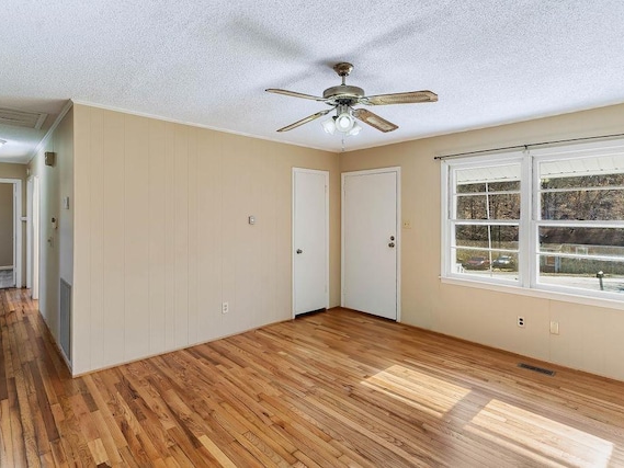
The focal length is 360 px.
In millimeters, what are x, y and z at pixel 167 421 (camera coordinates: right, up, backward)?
(-997, -1291, -2458)

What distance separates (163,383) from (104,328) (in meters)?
0.82

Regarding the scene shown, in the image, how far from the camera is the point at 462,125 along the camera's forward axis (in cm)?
388

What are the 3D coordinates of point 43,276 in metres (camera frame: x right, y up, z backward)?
(-3.60, -0.57, -4.76)

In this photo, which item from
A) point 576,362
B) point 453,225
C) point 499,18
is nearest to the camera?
point 499,18

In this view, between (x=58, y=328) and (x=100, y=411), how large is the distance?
168cm

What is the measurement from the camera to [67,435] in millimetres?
2284

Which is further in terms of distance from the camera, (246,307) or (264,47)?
(246,307)

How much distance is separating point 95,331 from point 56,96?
207 cm

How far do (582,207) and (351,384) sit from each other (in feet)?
8.80

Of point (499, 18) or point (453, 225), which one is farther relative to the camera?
point (453, 225)

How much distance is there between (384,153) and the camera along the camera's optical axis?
16.0ft

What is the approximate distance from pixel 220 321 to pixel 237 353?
59 centimetres

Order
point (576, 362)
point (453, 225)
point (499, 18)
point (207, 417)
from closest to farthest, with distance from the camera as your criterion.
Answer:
point (499, 18) → point (207, 417) → point (576, 362) → point (453, 225)

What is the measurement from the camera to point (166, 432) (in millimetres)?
2335

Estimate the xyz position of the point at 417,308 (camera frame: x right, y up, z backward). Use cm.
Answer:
(133, -95, -459)

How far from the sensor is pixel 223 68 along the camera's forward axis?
7.93 ft

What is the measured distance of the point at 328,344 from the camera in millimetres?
3967

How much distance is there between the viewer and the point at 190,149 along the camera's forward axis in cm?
383

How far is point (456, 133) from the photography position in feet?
13.6

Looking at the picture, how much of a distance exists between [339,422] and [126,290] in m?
2.31

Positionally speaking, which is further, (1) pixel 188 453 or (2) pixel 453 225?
(2) pixel 453 225

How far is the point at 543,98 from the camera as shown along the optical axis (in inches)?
119
